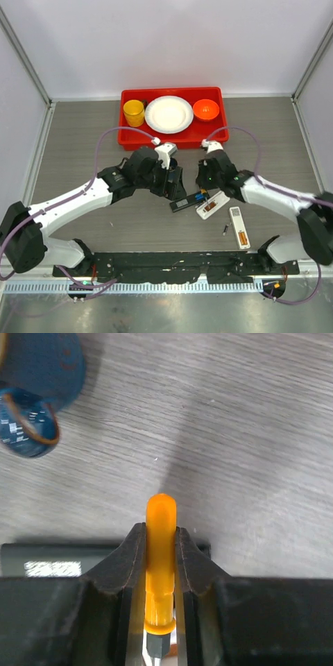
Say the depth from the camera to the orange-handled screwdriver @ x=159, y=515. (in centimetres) 13.3
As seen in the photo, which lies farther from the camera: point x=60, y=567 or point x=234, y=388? point x=60, y=567
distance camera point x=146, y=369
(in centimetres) 16.3
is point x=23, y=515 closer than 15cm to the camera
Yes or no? no
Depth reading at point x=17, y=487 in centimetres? 19.4
